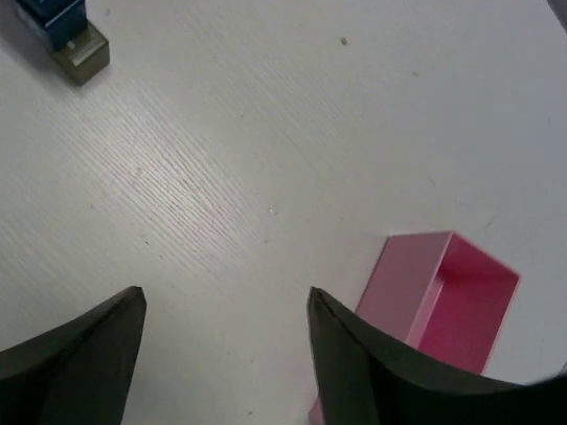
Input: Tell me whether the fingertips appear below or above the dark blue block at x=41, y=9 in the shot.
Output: The fingertips appear below the dark blue block at x=41, y=9 in the shot.
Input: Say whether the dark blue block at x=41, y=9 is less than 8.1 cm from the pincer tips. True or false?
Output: False
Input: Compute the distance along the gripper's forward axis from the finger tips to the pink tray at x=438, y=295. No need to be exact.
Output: Around 12 cm to go.
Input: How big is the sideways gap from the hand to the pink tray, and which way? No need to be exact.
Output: Best guess: 18 cm right.
